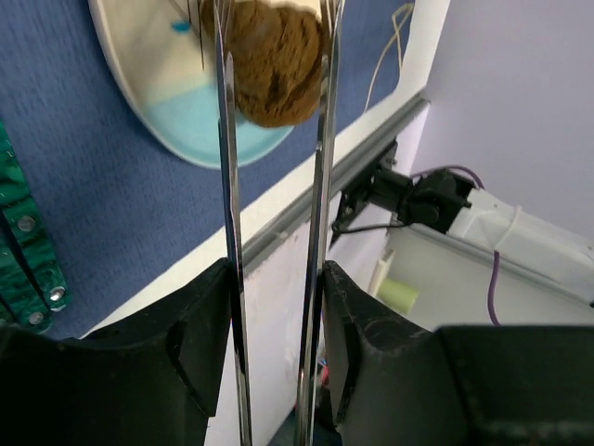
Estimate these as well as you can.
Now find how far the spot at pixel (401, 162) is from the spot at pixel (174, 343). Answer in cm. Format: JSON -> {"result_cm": 72.7}
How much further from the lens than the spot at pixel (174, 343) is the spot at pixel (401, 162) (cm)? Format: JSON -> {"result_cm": 66.2}
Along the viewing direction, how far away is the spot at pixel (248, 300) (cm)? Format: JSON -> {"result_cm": 39.5}
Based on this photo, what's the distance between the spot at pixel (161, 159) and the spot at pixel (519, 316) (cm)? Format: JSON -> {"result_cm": 98.4}
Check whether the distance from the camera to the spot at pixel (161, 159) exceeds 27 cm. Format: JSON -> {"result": false}
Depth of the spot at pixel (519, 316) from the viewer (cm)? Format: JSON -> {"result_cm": 90.1}
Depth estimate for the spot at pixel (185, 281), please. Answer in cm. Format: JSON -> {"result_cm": 28.4}
